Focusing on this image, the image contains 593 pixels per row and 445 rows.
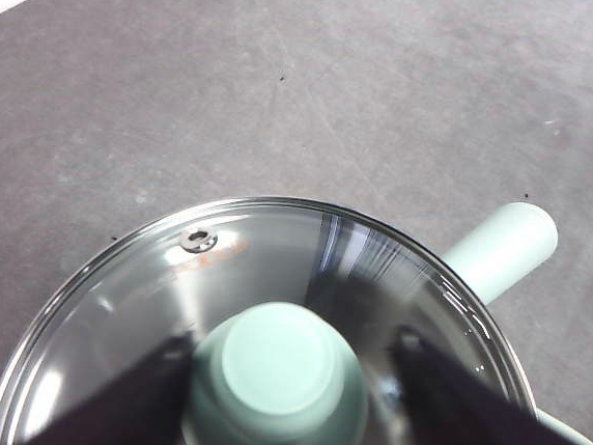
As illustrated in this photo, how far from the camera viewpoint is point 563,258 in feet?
1.164

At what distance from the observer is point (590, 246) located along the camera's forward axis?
0.363 m

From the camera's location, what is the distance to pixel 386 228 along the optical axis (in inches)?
7.06

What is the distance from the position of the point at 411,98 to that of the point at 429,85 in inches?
1.14

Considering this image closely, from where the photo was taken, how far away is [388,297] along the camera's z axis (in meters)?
0.172

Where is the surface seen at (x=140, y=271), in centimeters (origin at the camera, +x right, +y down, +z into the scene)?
(-5.3, 1.6, 15.9)

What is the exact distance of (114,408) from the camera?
83 mm

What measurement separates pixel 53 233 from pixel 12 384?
8.78 inches

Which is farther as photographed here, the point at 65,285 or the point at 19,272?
the point at 19,272

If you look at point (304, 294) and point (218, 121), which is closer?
point (304, 294)

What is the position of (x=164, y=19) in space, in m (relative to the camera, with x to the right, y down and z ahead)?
(-0.138, -0.213, 0.497)

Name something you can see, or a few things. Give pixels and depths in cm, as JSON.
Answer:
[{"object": "small mint-green knob", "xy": [277, 379], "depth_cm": 10.2}, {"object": "lid", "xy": [255, 253], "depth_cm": 17.0}]

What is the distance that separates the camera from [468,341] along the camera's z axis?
0.534 ft

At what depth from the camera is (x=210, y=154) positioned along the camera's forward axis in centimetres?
39.1

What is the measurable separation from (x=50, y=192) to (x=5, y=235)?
0.045 meters

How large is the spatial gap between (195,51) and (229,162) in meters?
0.152

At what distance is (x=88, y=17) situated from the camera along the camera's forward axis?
0.490 m
